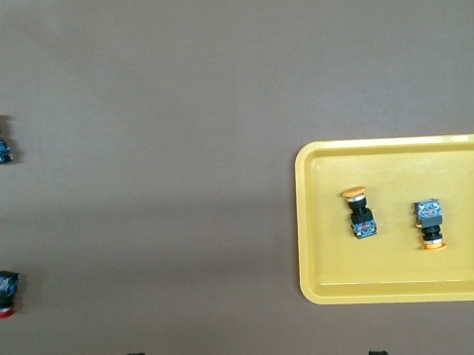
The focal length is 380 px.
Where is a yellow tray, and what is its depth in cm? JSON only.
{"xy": [465, 171], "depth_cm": 60.0}
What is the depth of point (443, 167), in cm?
60.1
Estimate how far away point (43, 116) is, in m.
0.62
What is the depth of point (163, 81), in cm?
59.8
